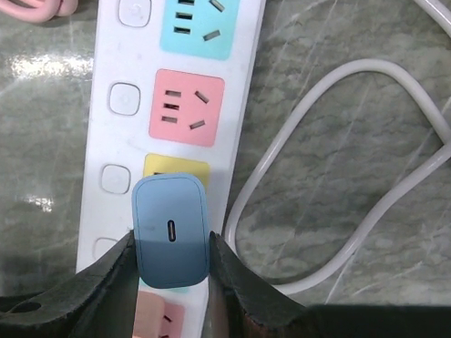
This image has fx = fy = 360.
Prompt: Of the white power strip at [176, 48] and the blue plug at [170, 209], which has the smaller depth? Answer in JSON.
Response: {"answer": "blue plug"}

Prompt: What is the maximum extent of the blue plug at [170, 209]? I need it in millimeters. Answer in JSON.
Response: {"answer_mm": 42}

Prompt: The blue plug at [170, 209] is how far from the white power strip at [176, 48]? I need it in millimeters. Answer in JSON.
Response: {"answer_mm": 85}

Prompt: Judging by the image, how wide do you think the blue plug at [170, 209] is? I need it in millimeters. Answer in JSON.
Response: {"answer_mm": 27}

